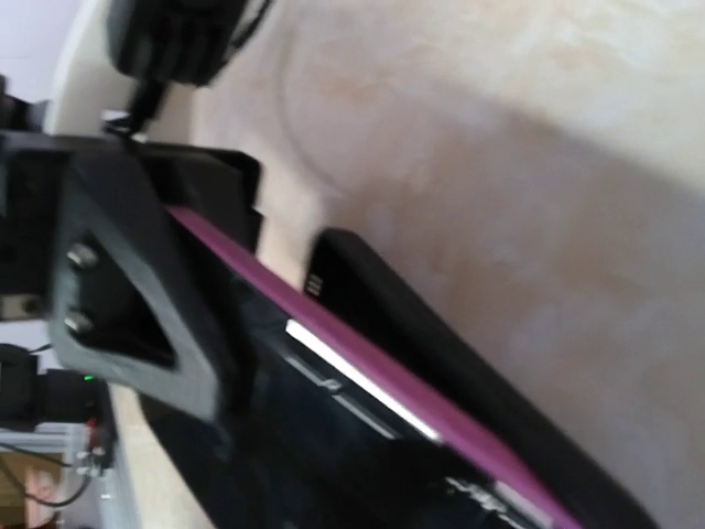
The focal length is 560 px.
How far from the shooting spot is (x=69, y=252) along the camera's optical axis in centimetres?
14.7

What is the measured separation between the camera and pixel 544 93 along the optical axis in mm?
142

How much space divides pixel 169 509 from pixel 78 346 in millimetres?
266

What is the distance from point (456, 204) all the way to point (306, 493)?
9.7 centimetres

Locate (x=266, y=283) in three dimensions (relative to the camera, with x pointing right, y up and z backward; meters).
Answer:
(-0.017, -0.004, -0.116)

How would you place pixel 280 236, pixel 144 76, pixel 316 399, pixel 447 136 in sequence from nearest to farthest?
pixel 316 399, pixel 144 76, pixel 447 136, pixel 280 236

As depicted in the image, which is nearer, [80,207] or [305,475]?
[305,475]

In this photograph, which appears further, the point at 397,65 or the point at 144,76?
the point at 397,65

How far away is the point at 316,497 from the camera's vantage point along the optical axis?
0.334 feet

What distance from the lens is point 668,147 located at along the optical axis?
111 mm

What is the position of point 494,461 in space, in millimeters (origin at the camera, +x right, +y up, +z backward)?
(21, -27, -75)

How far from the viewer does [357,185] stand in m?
0.213

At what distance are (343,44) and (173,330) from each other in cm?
16.2

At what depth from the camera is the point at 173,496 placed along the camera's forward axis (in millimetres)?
363

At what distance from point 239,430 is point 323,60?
0.602 ft

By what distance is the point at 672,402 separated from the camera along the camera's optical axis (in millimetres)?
104

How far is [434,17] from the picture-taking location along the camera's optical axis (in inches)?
7.25

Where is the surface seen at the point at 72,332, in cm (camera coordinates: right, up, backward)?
(-8.1, -2.0, -15.4)

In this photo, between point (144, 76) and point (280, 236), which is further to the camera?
point (280, 236)

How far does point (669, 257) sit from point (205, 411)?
0.348ft

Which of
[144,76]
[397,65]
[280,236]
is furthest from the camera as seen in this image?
[280,236]

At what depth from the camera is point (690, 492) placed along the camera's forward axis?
0.098 metres

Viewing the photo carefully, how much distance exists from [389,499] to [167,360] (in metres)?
0.077
